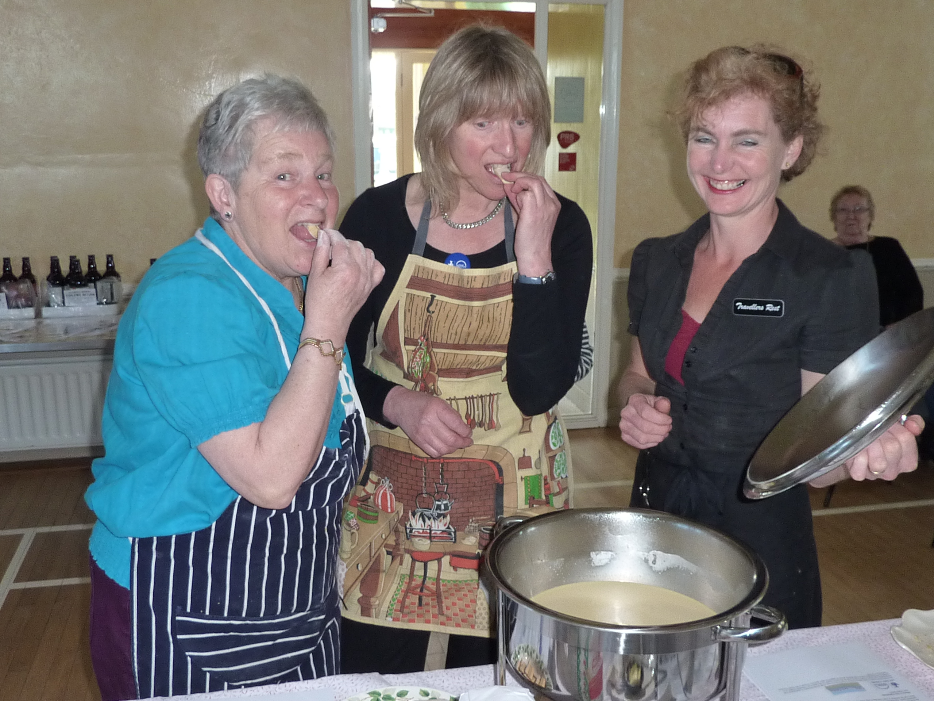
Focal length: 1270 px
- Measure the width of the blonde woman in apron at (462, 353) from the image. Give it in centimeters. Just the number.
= 38
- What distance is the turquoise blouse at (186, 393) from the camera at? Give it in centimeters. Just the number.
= 167
